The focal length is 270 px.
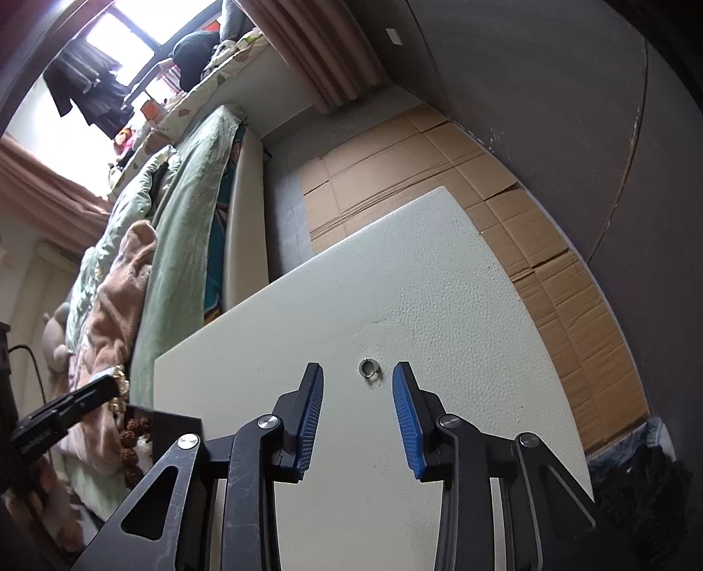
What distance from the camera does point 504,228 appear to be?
605 mm

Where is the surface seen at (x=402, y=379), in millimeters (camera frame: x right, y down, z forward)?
(17, 28, 94)

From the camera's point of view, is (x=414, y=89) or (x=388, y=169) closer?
(x=388, y=169)

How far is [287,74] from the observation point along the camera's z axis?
1.029 meters

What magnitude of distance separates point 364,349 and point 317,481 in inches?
4.01

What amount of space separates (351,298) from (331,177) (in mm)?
952

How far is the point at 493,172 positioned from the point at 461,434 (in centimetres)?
84.3

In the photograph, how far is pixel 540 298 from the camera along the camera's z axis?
0.508 metres

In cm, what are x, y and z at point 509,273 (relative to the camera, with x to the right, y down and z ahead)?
(36.1, -6.8, 56.2)

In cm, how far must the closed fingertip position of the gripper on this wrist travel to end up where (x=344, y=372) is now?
5.5

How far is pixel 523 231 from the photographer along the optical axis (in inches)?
22.71

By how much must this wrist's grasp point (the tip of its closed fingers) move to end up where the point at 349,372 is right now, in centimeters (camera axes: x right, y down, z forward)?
(-0.6, 1.1, 5.2)

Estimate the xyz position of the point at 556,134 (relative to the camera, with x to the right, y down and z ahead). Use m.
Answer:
(0.405, -0.338, 0.350)

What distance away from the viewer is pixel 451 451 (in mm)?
62

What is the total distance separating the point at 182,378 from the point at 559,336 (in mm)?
676

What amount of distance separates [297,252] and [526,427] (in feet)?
2.925

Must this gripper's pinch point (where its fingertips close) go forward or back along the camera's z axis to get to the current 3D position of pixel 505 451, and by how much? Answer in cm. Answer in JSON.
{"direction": "back", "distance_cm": 7.0}

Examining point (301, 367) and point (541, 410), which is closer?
point (541, 410)

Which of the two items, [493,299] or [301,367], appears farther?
[301,367]

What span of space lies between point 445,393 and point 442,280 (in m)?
0.072

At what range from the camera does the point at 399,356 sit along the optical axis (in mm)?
169

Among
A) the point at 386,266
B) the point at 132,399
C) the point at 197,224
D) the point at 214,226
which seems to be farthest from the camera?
the point at 214,226

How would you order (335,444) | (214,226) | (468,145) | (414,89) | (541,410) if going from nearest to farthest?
(541,410), (335,444), (214,226), (468,145), (414,89)

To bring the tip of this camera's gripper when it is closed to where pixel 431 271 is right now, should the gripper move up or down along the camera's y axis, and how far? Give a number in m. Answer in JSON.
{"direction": "up", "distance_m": 0.058}

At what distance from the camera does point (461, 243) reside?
0.570 ft

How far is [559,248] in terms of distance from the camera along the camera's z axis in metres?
0.516

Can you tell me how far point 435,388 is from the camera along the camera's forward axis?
150mm
